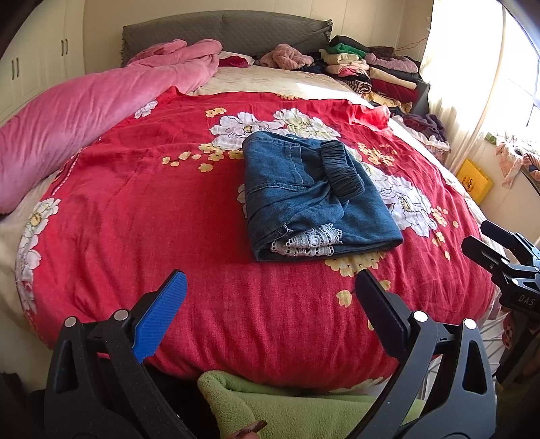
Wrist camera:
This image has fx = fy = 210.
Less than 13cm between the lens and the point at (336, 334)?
No.

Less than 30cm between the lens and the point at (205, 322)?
Yes.

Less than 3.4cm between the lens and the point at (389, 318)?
No.

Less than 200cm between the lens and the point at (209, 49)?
Yes.

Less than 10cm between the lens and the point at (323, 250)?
No.

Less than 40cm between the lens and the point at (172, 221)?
Yes.

